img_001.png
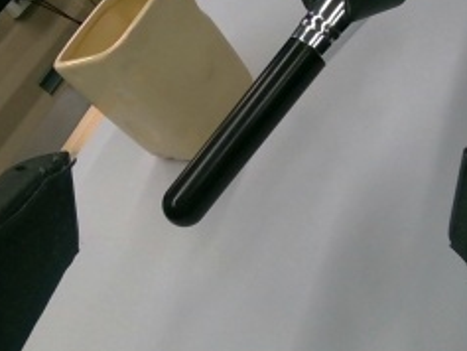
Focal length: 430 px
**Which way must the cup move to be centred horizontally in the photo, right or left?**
right

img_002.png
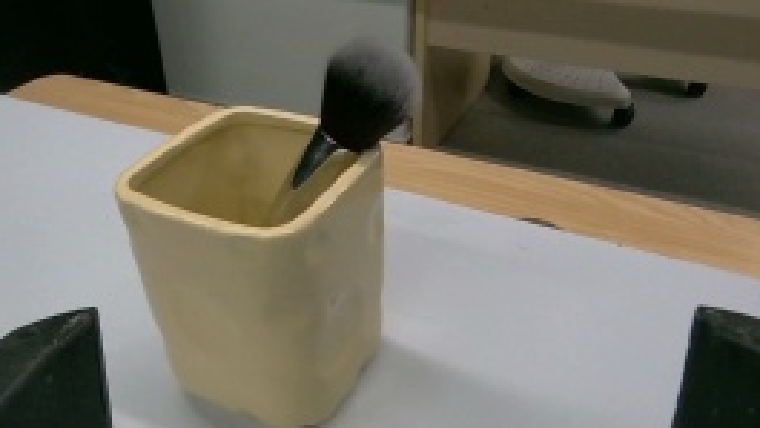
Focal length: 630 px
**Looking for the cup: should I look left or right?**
left

